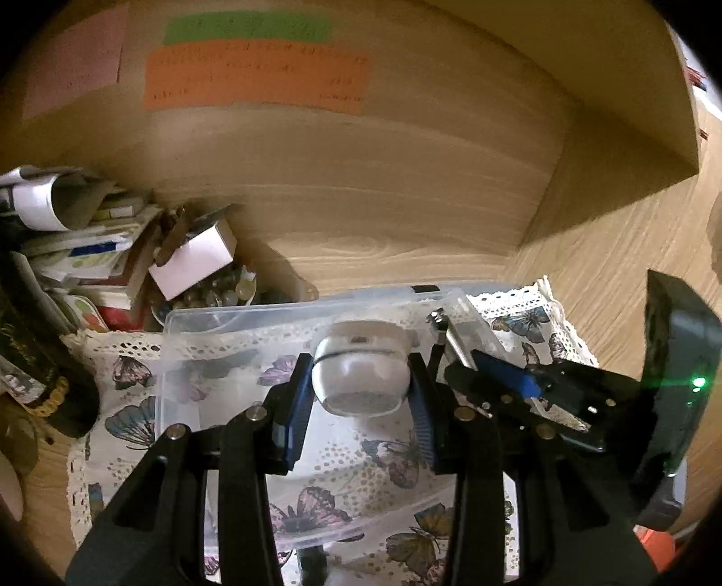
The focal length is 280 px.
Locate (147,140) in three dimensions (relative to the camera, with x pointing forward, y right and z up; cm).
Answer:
(16.5, -19.2, 13.5)

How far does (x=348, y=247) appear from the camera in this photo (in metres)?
0.323

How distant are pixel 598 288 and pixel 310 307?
0.369 metres

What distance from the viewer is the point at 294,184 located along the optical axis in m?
0.251

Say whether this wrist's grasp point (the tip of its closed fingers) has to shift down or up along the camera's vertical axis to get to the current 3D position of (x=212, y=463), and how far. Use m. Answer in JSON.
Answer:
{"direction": "down", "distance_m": 0.018}

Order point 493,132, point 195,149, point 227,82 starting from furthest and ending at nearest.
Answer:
point 493,132 → point 195,149 → point 227,82

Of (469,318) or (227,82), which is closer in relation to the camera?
(227,82)

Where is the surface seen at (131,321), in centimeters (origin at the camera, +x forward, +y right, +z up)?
(16.2, -18.2, -2.4)

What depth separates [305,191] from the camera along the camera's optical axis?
10.25 inches

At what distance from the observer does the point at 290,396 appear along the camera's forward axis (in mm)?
87

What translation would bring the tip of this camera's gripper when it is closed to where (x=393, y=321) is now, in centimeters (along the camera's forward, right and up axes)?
(17.1, 3.6, 0.1)

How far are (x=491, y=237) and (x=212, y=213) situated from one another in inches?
14.60

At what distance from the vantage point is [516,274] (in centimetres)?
42.2

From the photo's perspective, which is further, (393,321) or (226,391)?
(393,321)

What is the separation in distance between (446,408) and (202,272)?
0.201 metres

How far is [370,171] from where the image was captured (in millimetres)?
266

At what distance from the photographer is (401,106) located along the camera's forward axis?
22.3 cm

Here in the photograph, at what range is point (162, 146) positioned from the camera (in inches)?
6.90

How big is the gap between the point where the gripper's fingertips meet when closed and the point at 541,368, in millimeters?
124

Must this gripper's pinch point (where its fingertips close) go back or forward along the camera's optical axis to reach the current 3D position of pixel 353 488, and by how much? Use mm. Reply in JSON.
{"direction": "forward", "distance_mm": 38}

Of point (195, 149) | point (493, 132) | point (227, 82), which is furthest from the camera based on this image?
point (493, 132)

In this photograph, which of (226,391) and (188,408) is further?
(226,391)

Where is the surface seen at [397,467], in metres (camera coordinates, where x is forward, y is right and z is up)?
(0.187, 0.029, -0.140)

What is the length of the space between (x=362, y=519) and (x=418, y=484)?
0.054m

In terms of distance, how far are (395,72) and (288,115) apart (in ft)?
0.352

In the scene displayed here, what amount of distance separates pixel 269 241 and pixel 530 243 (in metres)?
0.390

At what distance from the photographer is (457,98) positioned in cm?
22.6
